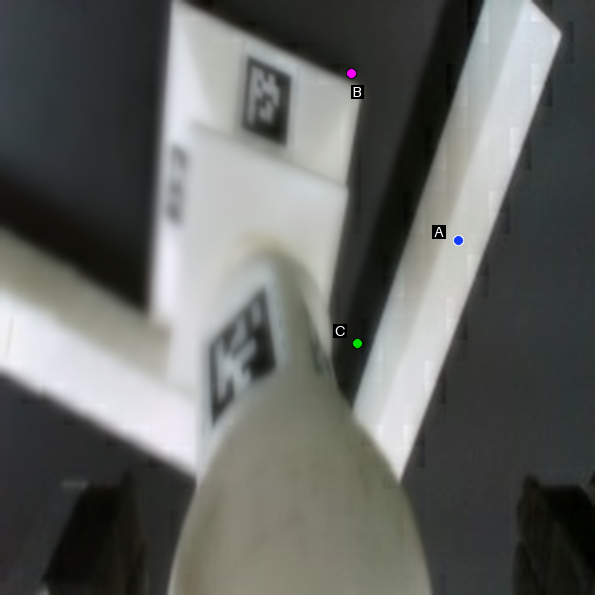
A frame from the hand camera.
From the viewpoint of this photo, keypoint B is 20.3 centimetres away.
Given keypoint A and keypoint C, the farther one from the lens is keypoint C.
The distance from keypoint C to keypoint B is 8.4 centimetres.
